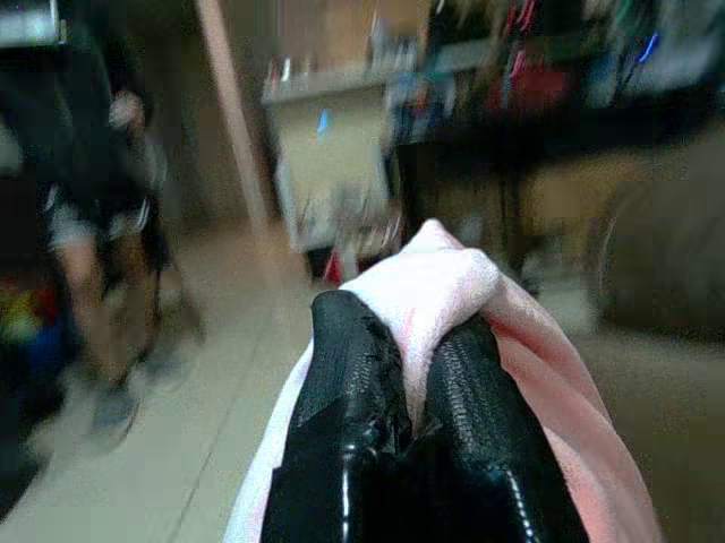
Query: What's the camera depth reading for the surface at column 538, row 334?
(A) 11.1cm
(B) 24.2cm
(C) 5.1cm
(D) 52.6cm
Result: A
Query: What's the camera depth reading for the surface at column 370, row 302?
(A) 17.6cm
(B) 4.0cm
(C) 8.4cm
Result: C
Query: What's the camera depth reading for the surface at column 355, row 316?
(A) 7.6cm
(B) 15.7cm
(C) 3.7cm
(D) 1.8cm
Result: A
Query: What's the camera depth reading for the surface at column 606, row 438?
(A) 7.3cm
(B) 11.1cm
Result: B
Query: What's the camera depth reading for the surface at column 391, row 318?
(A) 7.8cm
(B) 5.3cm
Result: A
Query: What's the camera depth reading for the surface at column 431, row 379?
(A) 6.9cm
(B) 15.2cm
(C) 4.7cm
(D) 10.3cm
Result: A
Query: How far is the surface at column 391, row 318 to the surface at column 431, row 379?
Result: 1.3cm
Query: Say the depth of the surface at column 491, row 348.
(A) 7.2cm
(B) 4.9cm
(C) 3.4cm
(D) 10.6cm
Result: A
